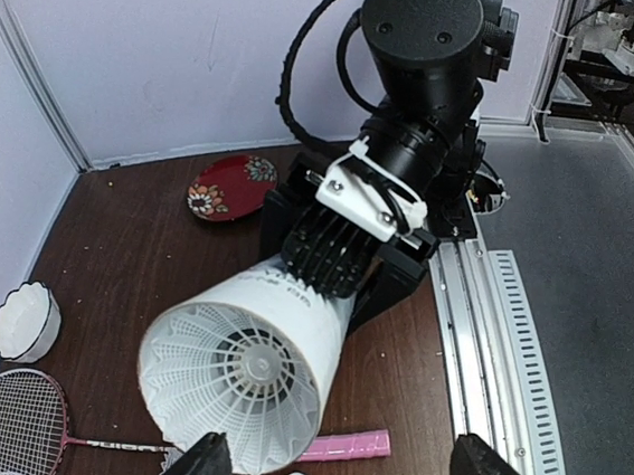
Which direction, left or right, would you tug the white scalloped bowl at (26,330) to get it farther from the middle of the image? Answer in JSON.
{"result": "left"}
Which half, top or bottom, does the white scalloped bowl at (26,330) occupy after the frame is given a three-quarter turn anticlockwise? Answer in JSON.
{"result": "top"}
